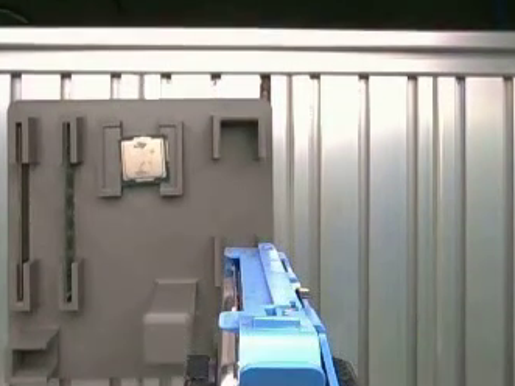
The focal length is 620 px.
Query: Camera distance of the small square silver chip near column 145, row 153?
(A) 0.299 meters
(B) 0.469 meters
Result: B
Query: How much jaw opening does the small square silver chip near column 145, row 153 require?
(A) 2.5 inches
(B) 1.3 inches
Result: B
